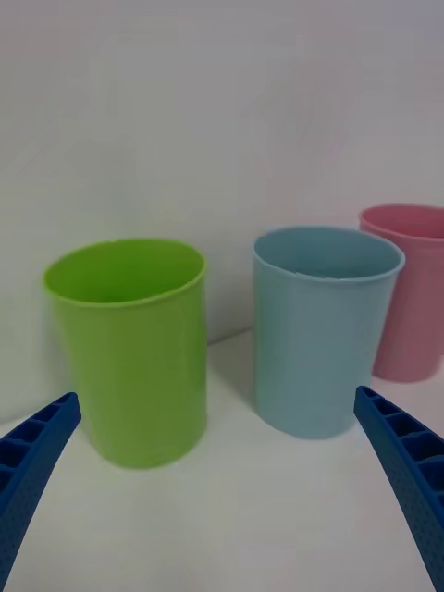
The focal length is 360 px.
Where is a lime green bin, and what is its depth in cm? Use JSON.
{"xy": [130, 347], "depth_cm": 32.9}
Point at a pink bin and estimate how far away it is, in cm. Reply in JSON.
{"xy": [413, 286], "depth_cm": 45.8}
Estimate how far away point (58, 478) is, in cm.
41.3
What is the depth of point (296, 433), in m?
0.449
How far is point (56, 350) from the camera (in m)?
0.476
